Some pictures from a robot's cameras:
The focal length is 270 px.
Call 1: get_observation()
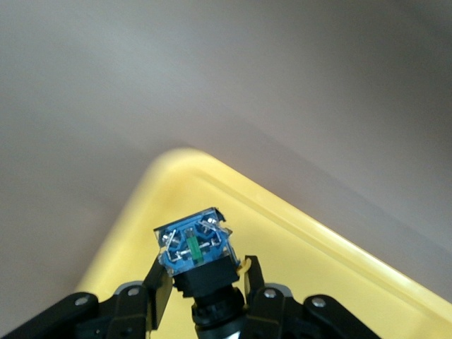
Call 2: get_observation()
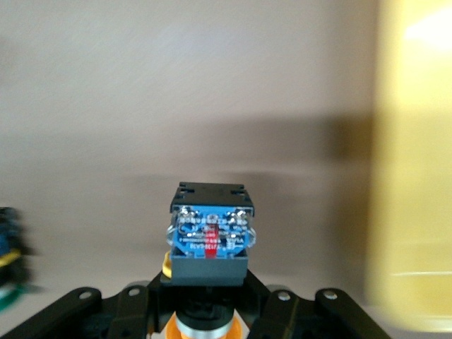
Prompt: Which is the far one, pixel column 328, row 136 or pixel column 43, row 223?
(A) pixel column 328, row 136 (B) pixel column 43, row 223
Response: B

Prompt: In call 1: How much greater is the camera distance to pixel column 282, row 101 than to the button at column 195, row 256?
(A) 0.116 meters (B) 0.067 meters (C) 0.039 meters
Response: A

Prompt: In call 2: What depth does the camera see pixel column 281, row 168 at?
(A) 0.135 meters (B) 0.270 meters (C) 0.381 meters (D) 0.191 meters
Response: D

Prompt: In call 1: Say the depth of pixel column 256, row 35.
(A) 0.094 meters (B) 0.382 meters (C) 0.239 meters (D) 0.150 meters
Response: C

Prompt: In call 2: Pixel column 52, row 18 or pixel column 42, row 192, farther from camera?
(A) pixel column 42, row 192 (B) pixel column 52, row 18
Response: A

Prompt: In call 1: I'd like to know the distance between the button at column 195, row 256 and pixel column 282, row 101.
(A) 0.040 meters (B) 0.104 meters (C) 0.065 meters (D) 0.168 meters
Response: D

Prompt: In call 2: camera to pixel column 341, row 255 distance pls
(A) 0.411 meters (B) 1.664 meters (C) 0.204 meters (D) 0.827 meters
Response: C

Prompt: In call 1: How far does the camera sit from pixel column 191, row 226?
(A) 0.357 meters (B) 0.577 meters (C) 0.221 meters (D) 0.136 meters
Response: D

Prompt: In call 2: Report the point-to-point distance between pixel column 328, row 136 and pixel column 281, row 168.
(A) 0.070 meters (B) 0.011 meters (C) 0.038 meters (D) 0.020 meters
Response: C

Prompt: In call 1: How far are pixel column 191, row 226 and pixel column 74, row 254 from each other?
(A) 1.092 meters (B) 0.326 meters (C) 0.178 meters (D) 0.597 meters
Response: C

